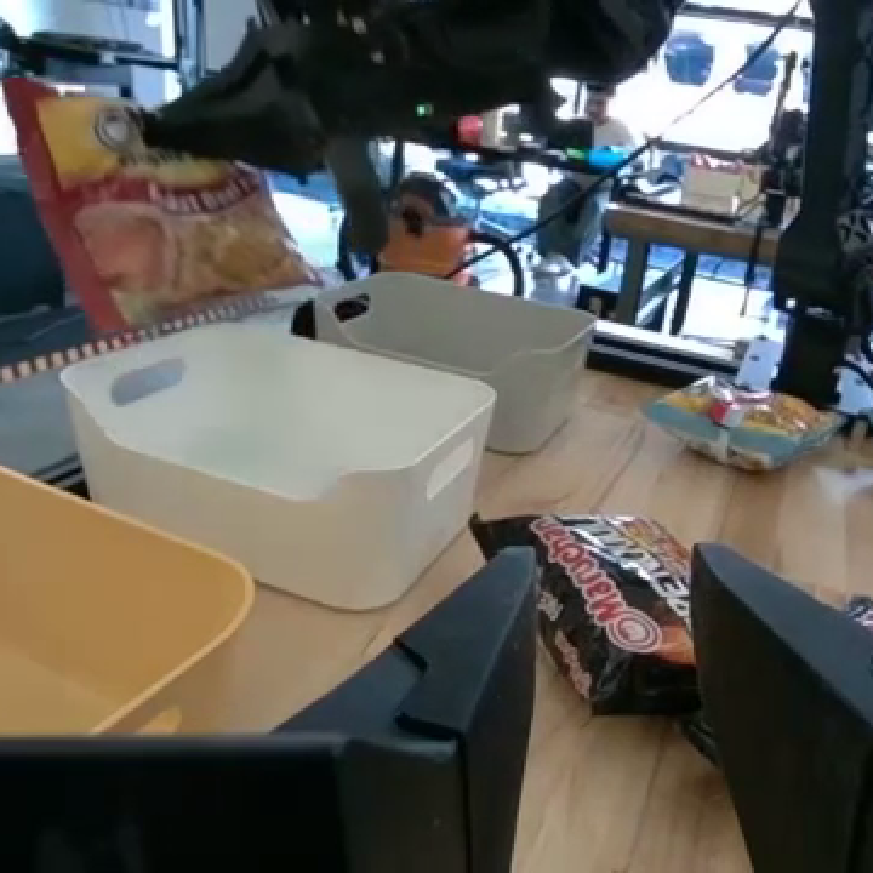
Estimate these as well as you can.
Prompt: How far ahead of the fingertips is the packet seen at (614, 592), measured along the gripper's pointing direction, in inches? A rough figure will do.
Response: About 8 inches

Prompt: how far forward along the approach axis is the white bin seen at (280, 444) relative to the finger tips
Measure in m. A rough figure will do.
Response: About 0.38 meters

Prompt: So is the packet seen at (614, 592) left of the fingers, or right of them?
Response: Right

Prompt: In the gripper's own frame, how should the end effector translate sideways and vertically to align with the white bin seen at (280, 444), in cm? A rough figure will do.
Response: Left 18 centimeters; down 12 centimeters

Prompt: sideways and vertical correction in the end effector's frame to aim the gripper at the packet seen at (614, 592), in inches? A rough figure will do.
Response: Right 1 inch; down 5 inches

